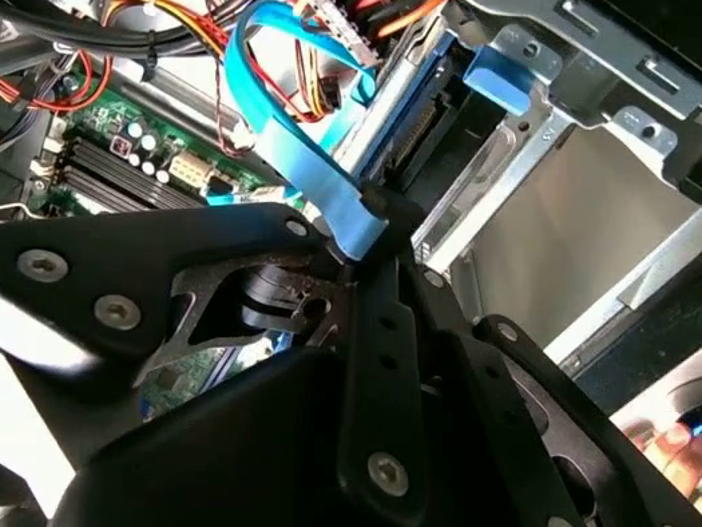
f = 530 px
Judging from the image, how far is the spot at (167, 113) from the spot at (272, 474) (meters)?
It's about 0.273 meters.
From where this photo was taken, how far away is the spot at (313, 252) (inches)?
Its depth is about 4.5 inches.
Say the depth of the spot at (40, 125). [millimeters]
The camera is 308 millimeters from the spot at (40, 125).
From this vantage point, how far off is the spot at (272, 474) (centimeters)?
About 6.5 centimeters from the camera.
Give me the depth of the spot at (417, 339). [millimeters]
It's about 114 millimeters away.
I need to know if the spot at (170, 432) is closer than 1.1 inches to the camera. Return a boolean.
False
